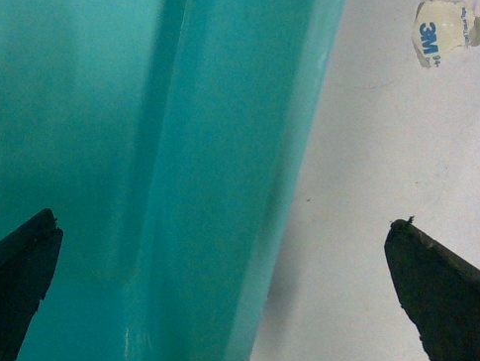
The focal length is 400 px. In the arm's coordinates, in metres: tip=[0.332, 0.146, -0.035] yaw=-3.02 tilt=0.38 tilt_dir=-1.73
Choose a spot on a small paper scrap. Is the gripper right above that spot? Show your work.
Small paper scrap: pixel (447, 25)
Going straight down, the gripper lands at: (223, 224)
Gap right in the picture ≈ 0.100 m
Gap up in the picture ≈ 0.058 m
Picture right, in the arm's axes = (cos(yaw), sin(yaw)) = (cos(-3.02), sin(-3.02)) = (-0.993, -0.121)
Picture up, in the arm's axes = (-sin(yaw), cos(yaw)) = (0.121, -0.993)
Move = gap right · picture right + gap up · picture up = 0.100 · (-0.993, -0.121) + 0.058 · (0.121, -0.993) = (-0.092, -0.070) m
Target = tip + move = (0.332, 0.146) + (-0.092, -0.070) = (0.240, 0.076) m
Length of the move = √((-0.092)² + (-0.070)²) = 0.116 m
Lined up (within 0.02 m)? 0.116 ≥ 0.02, so no
